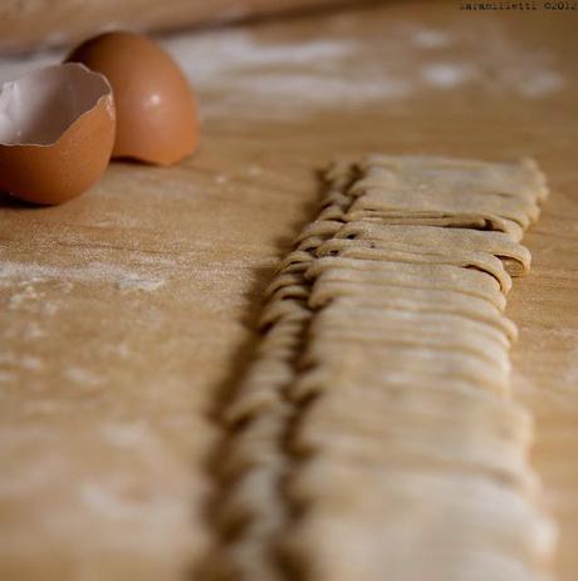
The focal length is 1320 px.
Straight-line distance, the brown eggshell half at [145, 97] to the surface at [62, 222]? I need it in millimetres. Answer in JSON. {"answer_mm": 49}
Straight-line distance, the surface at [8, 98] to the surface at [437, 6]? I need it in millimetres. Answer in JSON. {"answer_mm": 234}
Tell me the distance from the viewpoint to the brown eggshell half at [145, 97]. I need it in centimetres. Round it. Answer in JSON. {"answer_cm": 40}
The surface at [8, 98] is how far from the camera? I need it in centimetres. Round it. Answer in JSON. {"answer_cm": 40}
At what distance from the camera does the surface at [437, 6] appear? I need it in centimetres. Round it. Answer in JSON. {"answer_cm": 57}
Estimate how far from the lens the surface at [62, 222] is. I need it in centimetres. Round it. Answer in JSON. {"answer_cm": 38}
